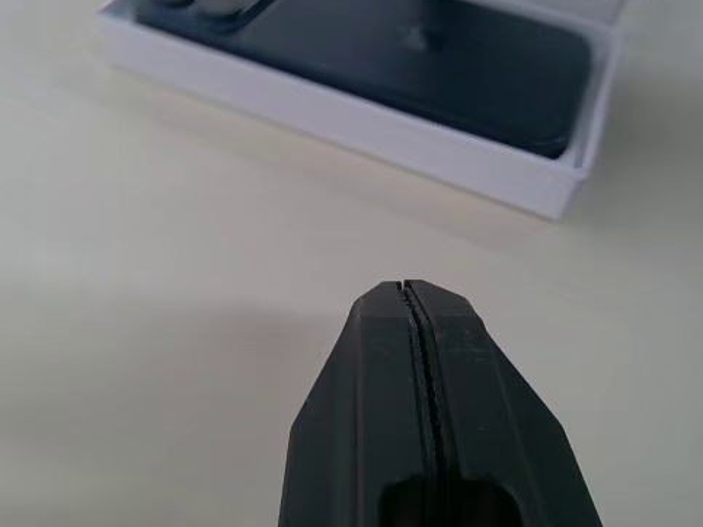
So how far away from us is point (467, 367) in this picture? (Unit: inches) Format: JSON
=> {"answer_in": 2.7}
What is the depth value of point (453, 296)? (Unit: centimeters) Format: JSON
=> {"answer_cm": 8.5}
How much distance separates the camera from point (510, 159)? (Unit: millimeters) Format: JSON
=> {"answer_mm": 172}
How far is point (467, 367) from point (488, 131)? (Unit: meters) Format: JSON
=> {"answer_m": 0.119}
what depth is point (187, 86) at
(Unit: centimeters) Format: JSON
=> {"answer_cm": 20.0}
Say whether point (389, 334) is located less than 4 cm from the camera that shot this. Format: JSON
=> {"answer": false}
